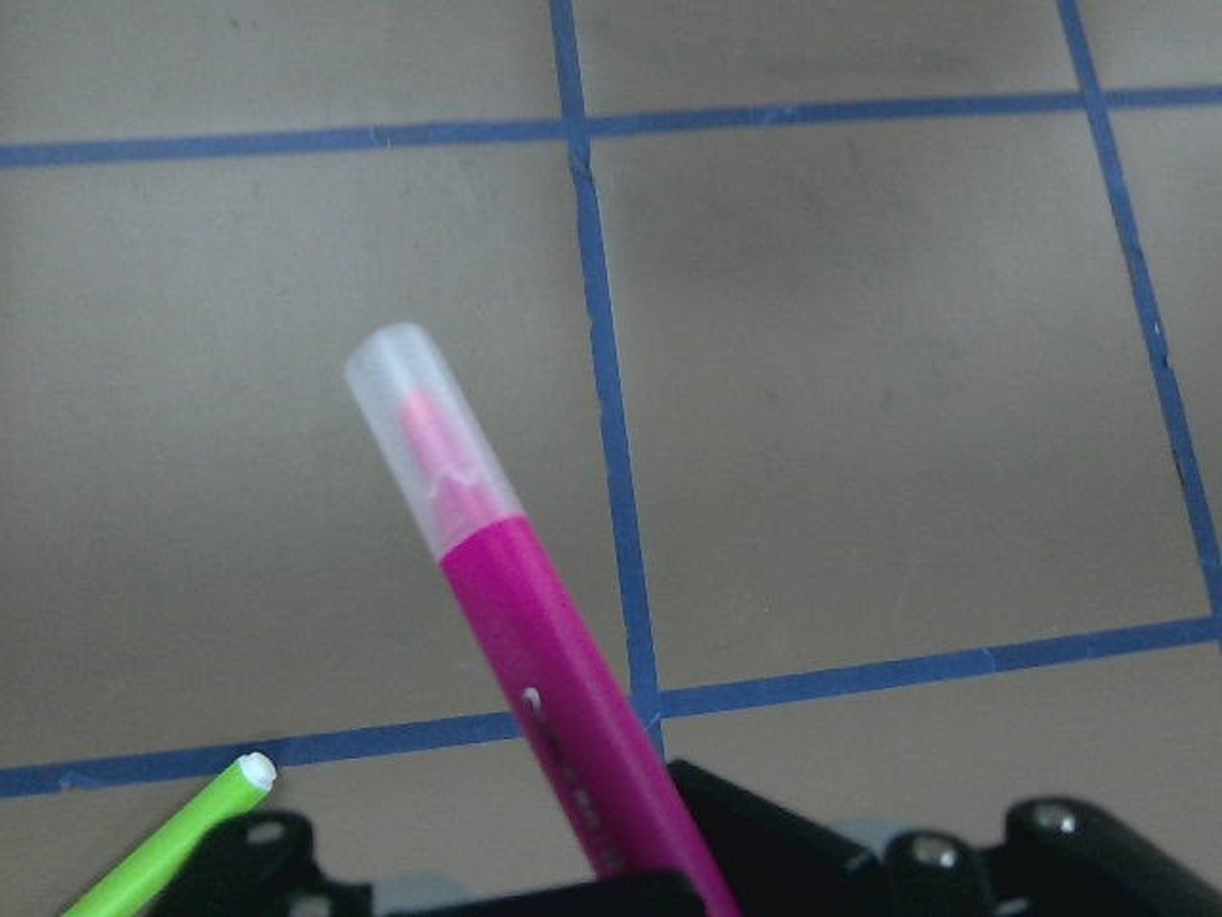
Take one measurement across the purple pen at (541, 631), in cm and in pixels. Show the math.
Real size ≈ 1.5 cm
Endpoints: (489, 658), (577, 613)
Size in pixels = sqrt((577 - 489)^2 + (658 - 613)^2) = 99 px
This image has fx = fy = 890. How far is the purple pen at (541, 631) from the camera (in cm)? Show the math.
Distance from the camera = focal length * real size / size in pixels = 890 * 1.5 / 99 = 13.5 cm
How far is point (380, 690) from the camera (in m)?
0.324
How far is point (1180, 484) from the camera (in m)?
0.369
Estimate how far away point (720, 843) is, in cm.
12.6
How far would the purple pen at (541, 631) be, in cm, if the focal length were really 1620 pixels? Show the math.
Distance from the camera = focal length * real size / size in pixels = 1620 * 1.5 / 99 = 24.5 cm
